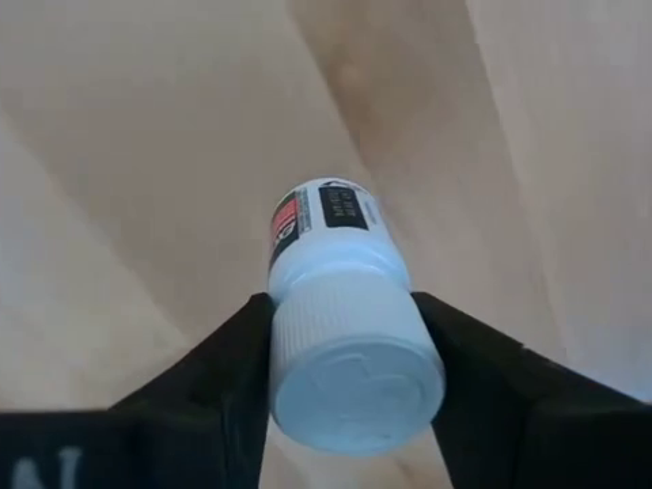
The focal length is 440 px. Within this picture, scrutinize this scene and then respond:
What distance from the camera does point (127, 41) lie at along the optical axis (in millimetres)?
127

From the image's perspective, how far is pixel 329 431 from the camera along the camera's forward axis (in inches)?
3.16

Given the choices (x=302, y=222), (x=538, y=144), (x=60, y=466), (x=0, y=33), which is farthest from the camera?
(x=538, y=144)

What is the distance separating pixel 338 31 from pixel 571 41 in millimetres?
76

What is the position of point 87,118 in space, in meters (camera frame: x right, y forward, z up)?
(-0.076, 0.135, 0.040)

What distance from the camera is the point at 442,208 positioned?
0.165m

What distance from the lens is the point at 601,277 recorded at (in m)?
0.188

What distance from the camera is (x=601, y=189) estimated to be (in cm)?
16.9

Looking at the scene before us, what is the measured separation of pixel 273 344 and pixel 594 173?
5.68 inches

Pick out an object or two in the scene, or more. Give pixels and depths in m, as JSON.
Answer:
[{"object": "white bottle", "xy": [338, 333], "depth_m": 0.073}]

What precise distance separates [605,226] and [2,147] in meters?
0.220

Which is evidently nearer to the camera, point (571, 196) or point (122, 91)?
point (122, 91)

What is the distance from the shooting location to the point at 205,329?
176 millimetres

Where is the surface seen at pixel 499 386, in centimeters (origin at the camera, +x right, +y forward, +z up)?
(2.5, 6.6, -2.1)

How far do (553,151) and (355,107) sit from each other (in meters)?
0.074

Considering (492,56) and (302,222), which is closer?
(302,222)

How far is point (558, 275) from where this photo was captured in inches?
7.28

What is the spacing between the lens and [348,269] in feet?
0.289
